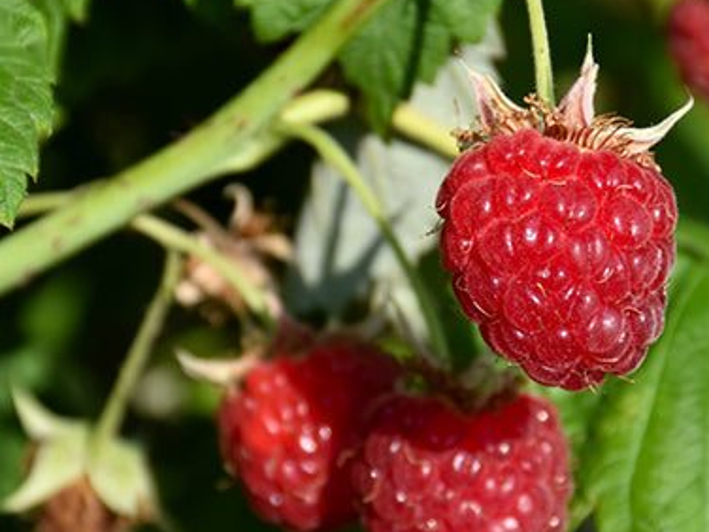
width of the ripe red raspberry at (559, 234) in millimetres? Digits only. -> 18
Depth to the raspberry cluster at (402, 465), please. Use millimetres. Digits only. -> 206
